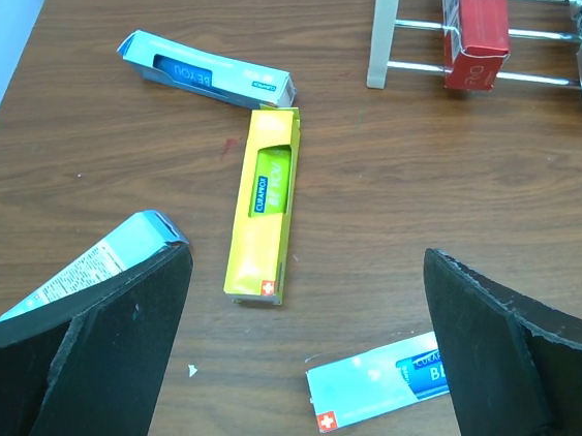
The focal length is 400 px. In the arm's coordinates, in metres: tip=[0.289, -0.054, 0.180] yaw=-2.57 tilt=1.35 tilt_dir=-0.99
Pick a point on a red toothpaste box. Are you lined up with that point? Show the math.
Red toothpaste box: at (477, 40)
Where the gripper would land, going straight down: (322, 335)
Gap right in the image ≈ 0.126 m
Gap up in the image ≈ 0.211 m
Image right, in the arm's axes = (cos(yaw), sin(yaw)) = (cos(-2.57), sin(-2.57)) = (-0.841, -0.541)
Image up, in the arm's axes = (-sin(yaw), cos(yaw)) = (0.541, -0.841)
Move = gap right * image right + gap up * image up = 0.126 * (-0.841, -0.541) + 0.211 * (0.541, -0.841) = (0.008, -0.246) m
New position = tip + move = (0.289, -0.054) + (0.008, -0.246) = (0.297, -0.300) m
Distance to move = sqrt(0.008^2 + (-0.246)^2) = 0.246 m
Lined up (within 0.02 m)? 0.246 >= 0.02, so no
